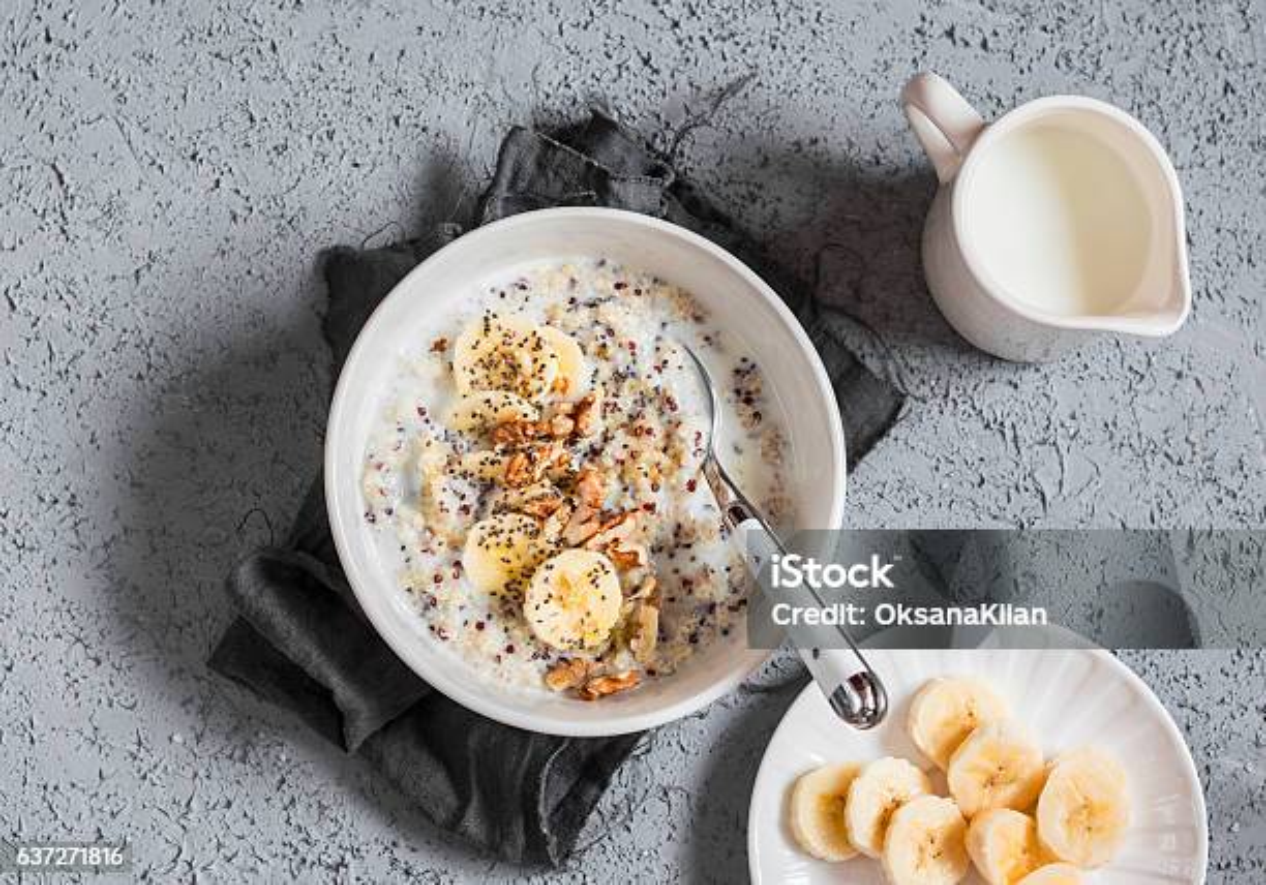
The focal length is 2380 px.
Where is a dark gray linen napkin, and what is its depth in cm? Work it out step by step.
Location: (323, 615)
Edge pixels: (379, 770), (640, 143)
Size in the image = sqrt((640 - 379)**2 + (770 - 143)**2) = 679 px
Actual size ~ 20.7 cm
Distance from the camera = focal length * actual size / size in the image = 2380 * 20.7 / 679 = 72.6 cm
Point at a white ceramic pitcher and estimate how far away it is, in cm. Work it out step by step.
Location: (1049, 222)
Edge pixels: (902, 104), (1178, 327)
Size in the image = sqrt((1178 - 902)**2 + (327 - 104)**2) = 355 px
Actual size ~ 10.8 cm
Distance from the camera = focal length * actual size / size in the image = 2380 * 10.8 / 355 = 72.4 cm
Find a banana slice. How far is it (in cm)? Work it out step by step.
Location: (1084, 809)
Edge pixels: (1078, 865), (1091, 749)
Size in the image = sqrt((1091 - 1078)**2 + (865 - 749)**2) = 117 px
Actual size ~ 3.5 cm
Distance from the camera = focal length * actual size / size in the image = 2380 * 3.5 / 117 = 71.2 cm
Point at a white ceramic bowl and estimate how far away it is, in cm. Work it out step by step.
Location: (441, 300)
Edge pixels: (416, 668), (710, 242)
Size in the image = sqrt((710 - 416)**2 + (668 - 242)**2) = 518 px
Actual size ~ 15.4 cm
Distance from the camera = focal length * actual size / size in the image = 2380 * 15.4 / 518 = 70.8 cm
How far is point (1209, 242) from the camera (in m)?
0.772
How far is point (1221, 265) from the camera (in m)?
0.771
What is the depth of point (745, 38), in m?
0.764
